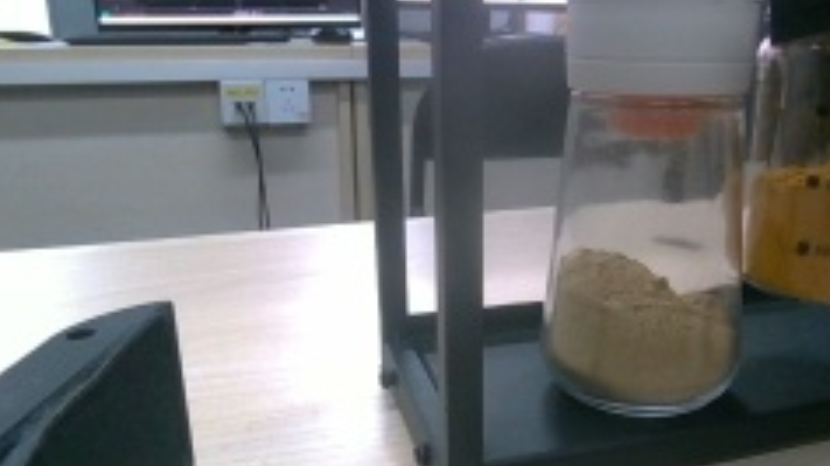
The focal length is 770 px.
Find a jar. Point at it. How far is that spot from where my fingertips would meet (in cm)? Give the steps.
Where the fingertips would meet: at (541, 330), depth ~ 11.4 cm
Jar: at (663, 8), depth ~ 25.3 cm
Ahead = object depth - fingertip depth = 25.3 - 11.4 = 13.9 cm
Right of the fingertips ~ 5.3 cm
Down from the fingertips ~ -9.8 cm
Total distance = sqrt(ahead**2 + right**2 + down**2) = sqrt(13.9**2 + 5.3**2 + (-9.8)**2) = 17.8 cm
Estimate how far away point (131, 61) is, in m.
1.440
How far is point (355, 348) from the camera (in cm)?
41.7
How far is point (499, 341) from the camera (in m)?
0.414
